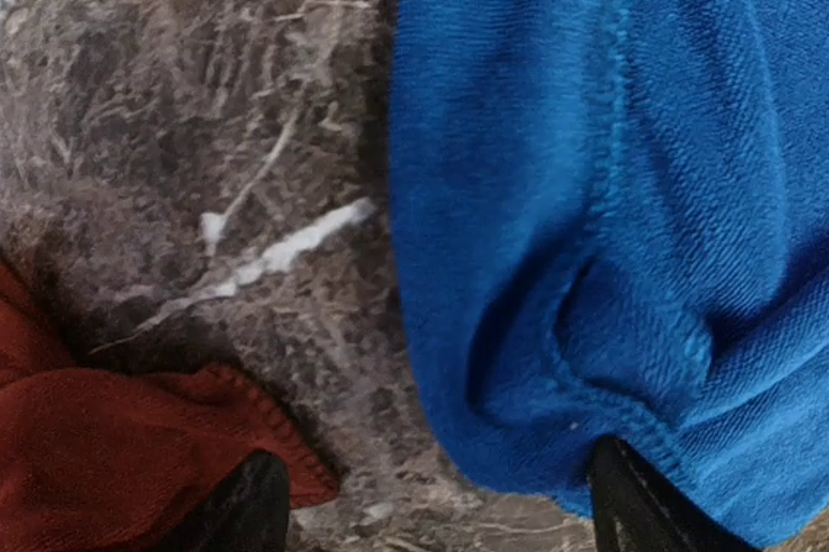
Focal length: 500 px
To drag the rust-brown towel @ (95, 460) away from the centre of the photo, which way should it be pulled, left or right? Answer in JSON. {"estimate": "left"}
On which side should I place a label so it sits over the blue towel @ (650, 92), left or right? Answer in JSON. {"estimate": "right"}
